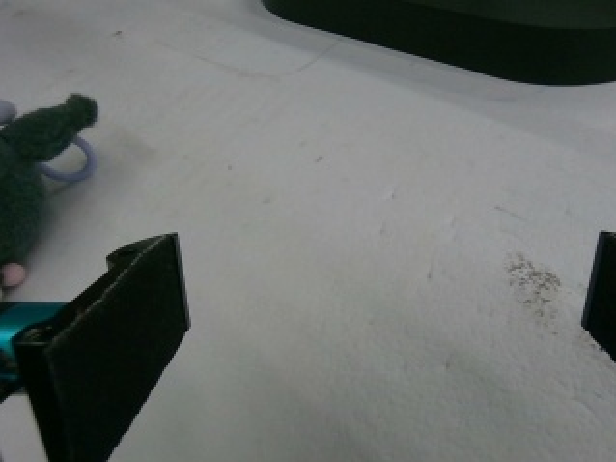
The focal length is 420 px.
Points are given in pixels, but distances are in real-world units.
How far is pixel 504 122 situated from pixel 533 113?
0.015 meters

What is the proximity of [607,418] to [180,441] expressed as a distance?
12.7cm

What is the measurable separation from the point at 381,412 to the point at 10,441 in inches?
4.67

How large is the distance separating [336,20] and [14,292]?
224 mm

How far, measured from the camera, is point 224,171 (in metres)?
0.208

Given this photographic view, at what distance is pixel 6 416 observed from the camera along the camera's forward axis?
0.143 metres

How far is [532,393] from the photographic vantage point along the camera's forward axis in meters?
0.121

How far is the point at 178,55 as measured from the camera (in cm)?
28.7

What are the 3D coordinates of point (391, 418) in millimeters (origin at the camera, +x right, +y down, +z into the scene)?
(25, 57, 125)

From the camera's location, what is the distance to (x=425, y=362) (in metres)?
0.133

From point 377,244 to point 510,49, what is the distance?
0.409ft

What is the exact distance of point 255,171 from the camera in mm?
203

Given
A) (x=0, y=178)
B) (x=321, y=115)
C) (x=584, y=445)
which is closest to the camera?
(x=584, y=445)

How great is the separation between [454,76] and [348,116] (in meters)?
0.064

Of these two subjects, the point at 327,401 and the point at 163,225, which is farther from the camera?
the point at 163,225

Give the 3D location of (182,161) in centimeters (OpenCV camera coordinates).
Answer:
(-6.3, -3.5, 21.7)

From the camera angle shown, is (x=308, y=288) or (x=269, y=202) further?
(x=269, y=202)

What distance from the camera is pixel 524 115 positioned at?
0.194 meters

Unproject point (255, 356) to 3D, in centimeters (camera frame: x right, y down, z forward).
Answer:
(-1.8, 4.3, 14.6)

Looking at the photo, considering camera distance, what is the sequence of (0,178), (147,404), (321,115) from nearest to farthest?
(147,404) → (0,178) → (321,115)

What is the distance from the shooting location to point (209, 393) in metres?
0.141

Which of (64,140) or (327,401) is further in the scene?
(64,140)

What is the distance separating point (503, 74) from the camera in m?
0.211
